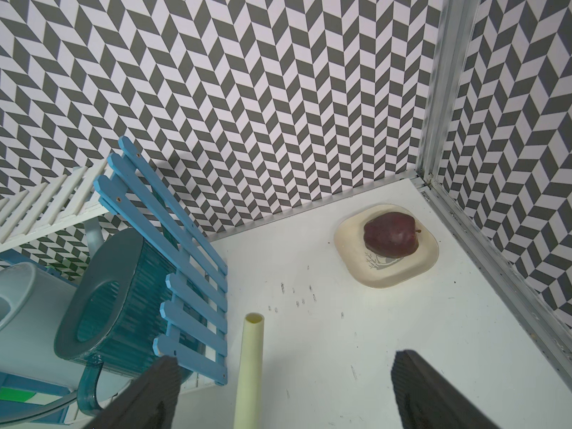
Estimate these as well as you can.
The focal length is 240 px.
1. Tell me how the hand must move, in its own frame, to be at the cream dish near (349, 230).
16.8 cm right, then 13.6 cm down, then 34.7 cm forward.
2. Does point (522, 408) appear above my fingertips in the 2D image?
No.
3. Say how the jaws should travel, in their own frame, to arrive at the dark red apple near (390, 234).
20.0 cm right, then 9.8 cm down, then 26.7 cm forward.
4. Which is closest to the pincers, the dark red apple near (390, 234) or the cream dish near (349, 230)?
The dark red apple.
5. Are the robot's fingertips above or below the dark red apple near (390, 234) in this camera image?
Below.
